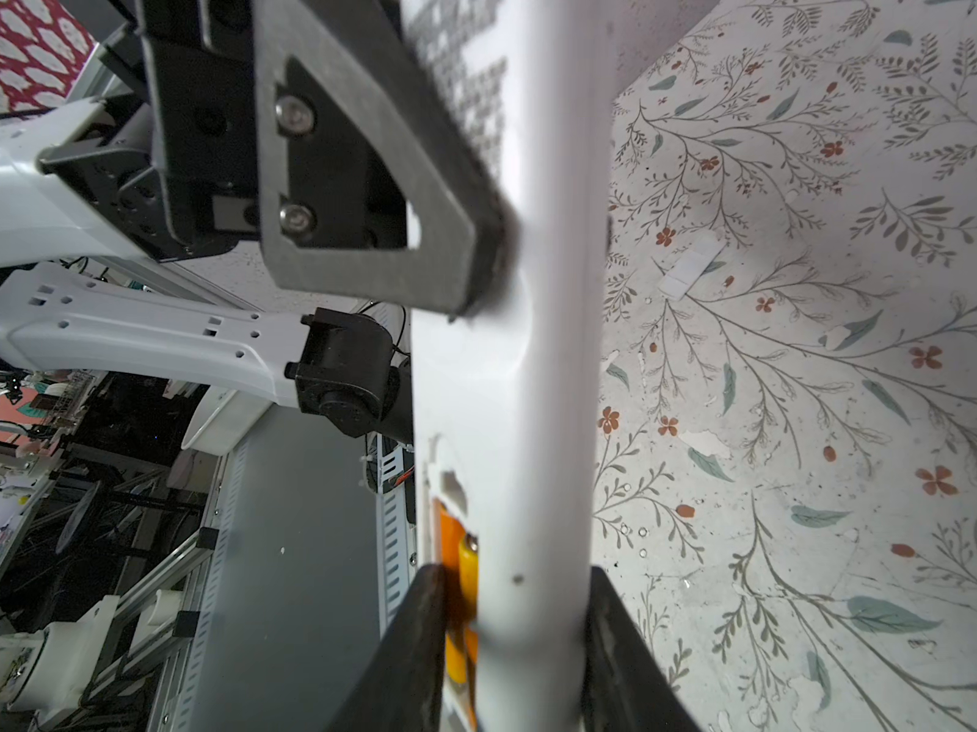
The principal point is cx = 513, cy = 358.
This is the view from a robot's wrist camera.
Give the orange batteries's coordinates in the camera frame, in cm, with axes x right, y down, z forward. (-1.0, 4.0, 8.1)
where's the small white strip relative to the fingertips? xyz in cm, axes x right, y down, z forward (14.2, -11.3, 24.0)
